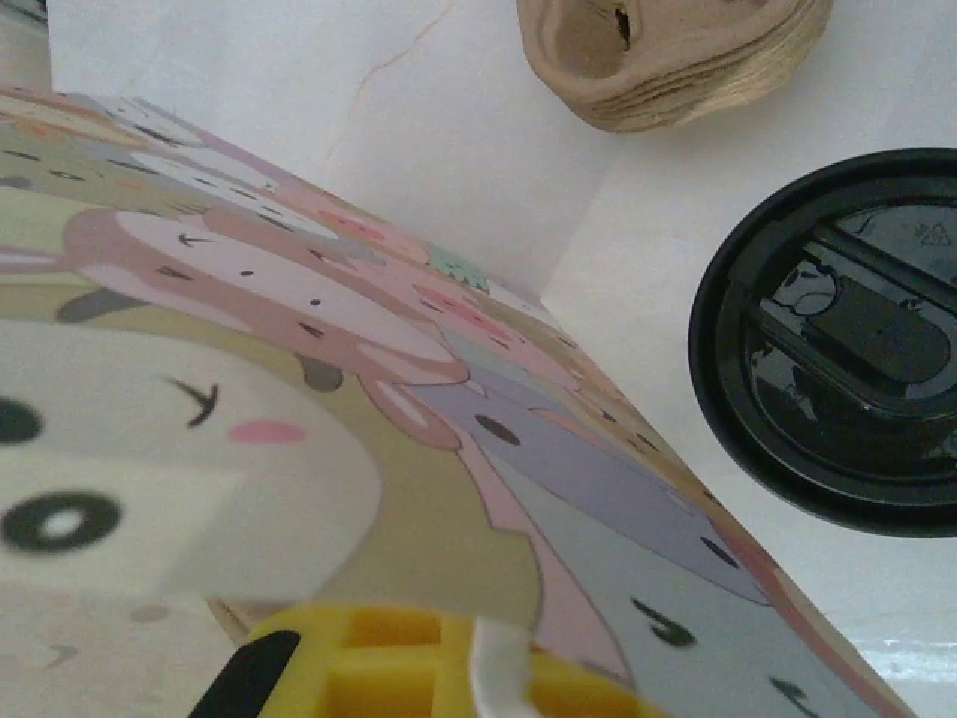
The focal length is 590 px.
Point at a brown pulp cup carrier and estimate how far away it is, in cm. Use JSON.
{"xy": [633, 66], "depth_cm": 20.2}
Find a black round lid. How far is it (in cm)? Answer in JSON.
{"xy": [823, 340], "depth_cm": 13.1}
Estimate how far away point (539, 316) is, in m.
0.288
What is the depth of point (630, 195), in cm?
28.0
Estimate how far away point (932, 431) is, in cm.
12.0
